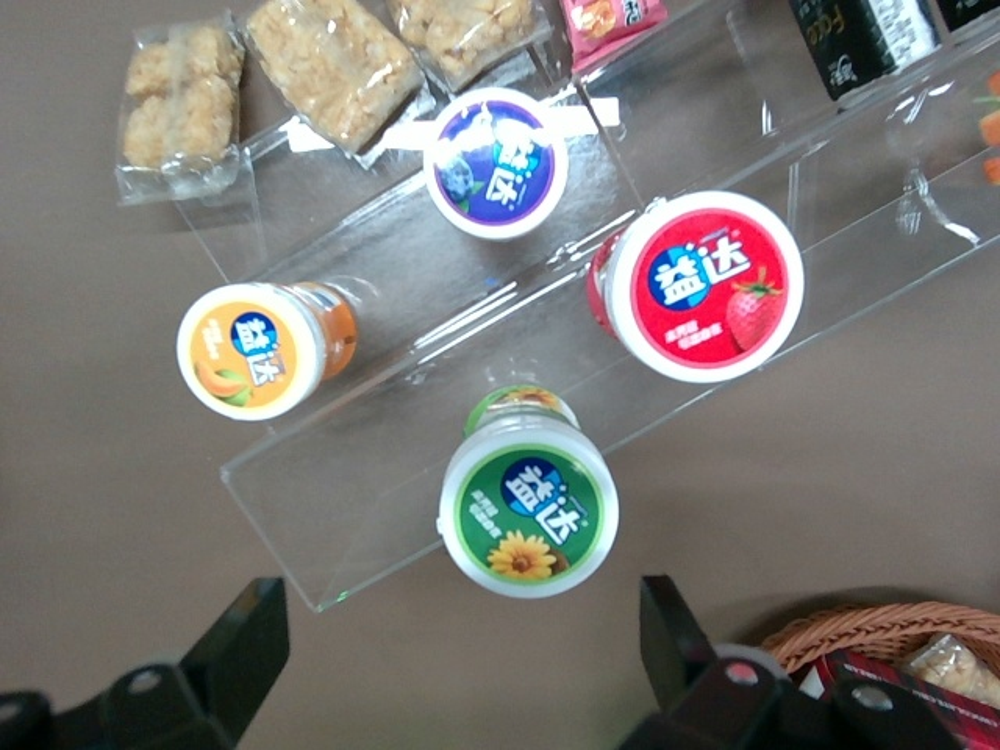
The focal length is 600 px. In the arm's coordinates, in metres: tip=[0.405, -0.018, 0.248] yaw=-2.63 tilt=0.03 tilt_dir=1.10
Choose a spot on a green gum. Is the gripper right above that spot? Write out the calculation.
Green gum: pixel (528, 502)
Going straight down, the gripper lands at: (477, 539)
Gap right in the picture ≈ 0.016 m
Gap up in the picture ≈ 0.012 m
Picture right, in the arm's axes = (cos(yaw), sin(yaw)) = (cos(-2.63), sin(-2.63)) = (-0.872, -0.490)
Picture up, in the arm's axes = (-sin(yaw), cos(yaw)) = (0.490, -0.872)
Move = gap right × picture right + gap up × picture up = 0.016 × (-0.872, -0.490) + 0.012 × (0.490, -0.872) = (-0.008, -0.018) m
New position = tip + move = (0.405, -0.018) + (-0.008, -0.018) = (0.397, -0.036) m
Length of the move = √((-0.008)² + (-0.018)²) = 0.01970 m
Lined up (within 0.02 m)? 0.01970 < 0.02, so yes
